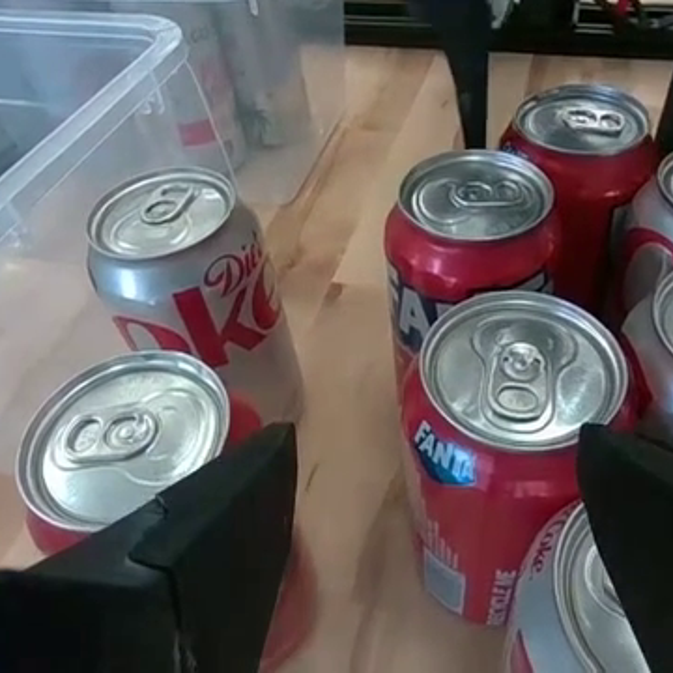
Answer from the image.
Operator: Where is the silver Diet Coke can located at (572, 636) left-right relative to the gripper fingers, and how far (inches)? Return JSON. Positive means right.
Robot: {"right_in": 1}
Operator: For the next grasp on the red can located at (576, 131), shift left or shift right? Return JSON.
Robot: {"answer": "right"}
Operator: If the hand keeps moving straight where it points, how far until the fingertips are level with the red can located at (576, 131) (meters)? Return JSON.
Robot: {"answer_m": 0.15}
